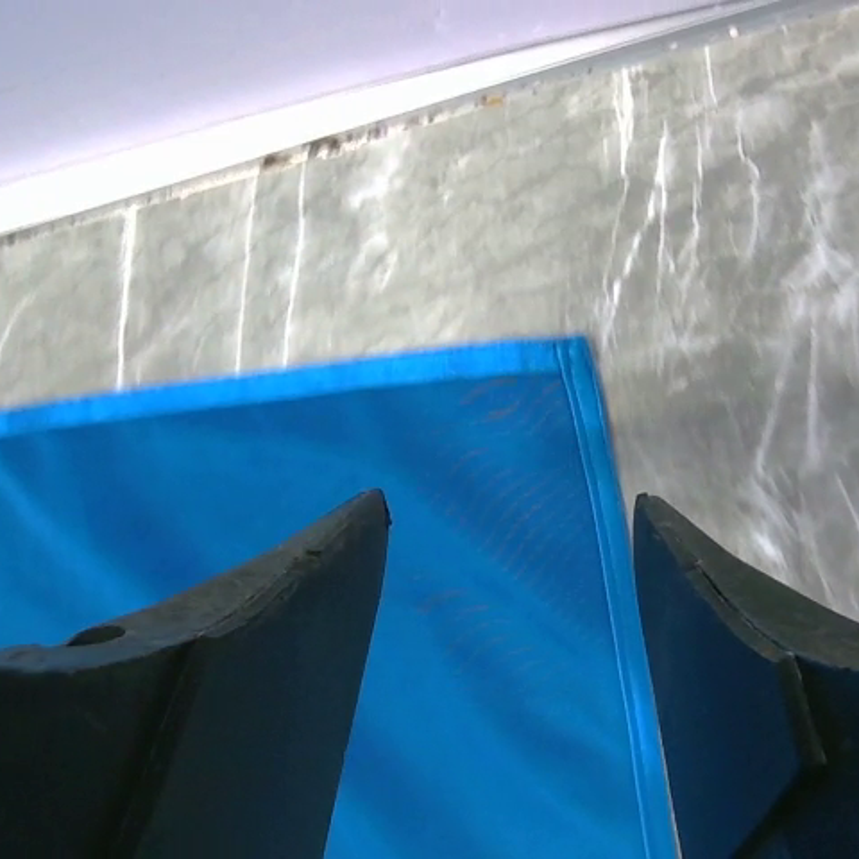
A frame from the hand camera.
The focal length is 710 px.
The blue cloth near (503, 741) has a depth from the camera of 207 mm.
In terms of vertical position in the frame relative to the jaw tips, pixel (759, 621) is further down.
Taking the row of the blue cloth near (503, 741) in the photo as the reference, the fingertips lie above it.
